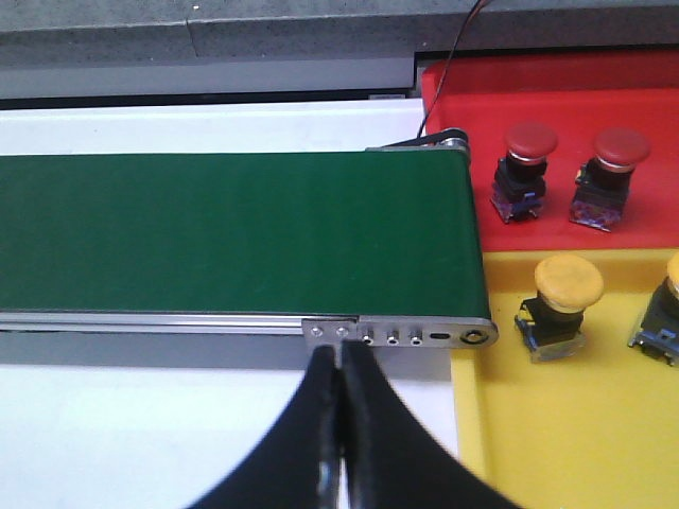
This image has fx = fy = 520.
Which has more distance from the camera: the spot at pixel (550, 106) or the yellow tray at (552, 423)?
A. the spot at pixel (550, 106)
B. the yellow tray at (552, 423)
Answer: A
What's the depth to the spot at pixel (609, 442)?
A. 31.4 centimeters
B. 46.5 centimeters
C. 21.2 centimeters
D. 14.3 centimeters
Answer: A
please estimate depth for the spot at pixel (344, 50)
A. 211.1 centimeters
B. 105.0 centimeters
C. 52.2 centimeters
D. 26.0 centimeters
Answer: C
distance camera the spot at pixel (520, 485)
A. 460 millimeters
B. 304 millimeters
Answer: B
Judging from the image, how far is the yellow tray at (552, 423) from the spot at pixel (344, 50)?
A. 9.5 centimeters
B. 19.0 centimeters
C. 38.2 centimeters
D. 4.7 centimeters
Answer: C
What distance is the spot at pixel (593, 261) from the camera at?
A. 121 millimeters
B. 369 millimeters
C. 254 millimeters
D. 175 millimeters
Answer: B
